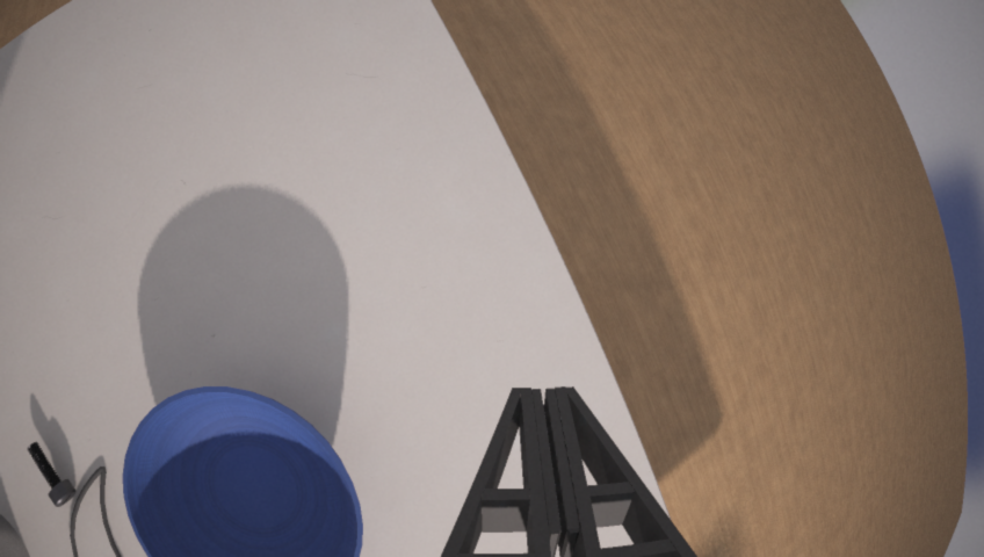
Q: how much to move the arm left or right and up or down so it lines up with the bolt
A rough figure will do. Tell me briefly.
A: The move is 12 in left and 5 in down.
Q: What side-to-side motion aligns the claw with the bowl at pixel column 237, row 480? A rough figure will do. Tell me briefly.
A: Looks like 7 in left.
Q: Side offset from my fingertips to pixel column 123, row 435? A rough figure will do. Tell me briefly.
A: Roughly 10 in left for pixel column 123, row 435.
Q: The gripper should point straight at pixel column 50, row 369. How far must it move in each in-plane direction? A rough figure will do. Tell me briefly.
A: 13 in left and 3 in down in the gripper frame.
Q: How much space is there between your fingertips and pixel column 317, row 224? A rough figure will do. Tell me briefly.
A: Something like 9 in.
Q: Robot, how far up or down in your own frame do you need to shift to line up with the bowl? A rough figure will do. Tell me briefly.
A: Go 6 in down.
